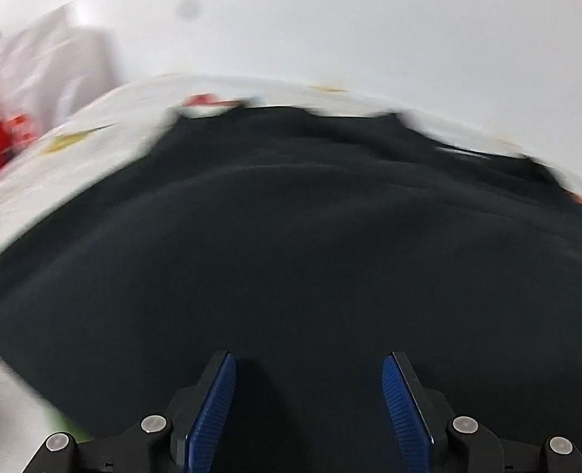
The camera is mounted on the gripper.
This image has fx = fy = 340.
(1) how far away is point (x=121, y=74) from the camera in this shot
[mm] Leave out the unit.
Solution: 540
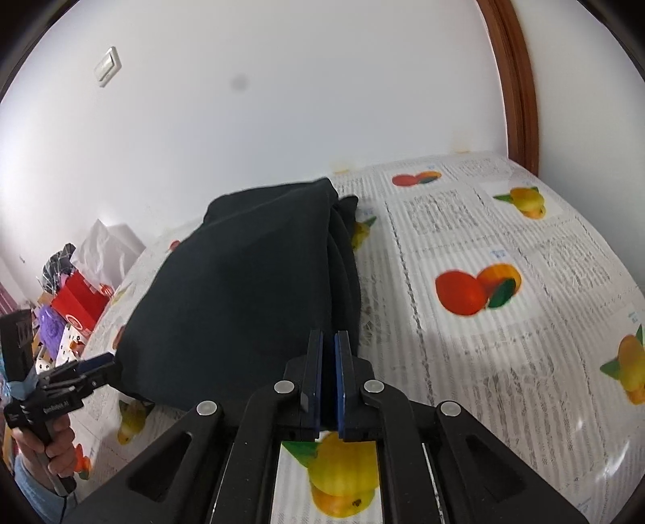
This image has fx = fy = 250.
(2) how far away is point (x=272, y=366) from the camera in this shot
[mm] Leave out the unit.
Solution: 137
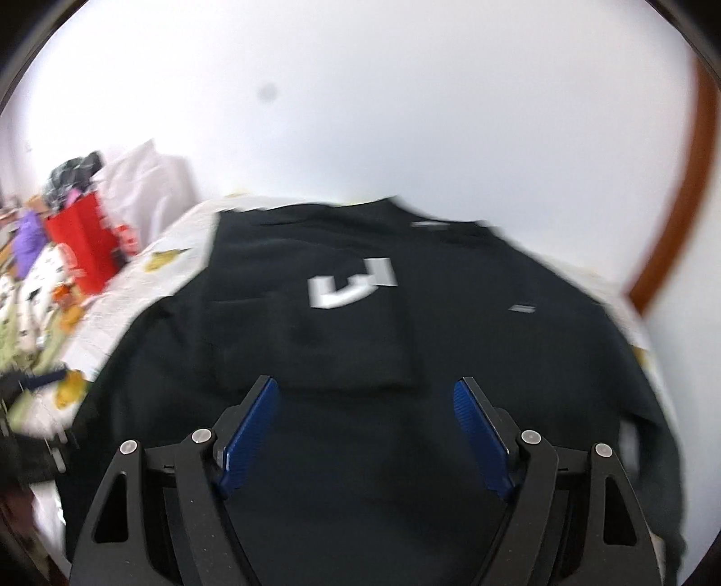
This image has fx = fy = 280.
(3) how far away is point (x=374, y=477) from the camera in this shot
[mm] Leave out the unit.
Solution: 186
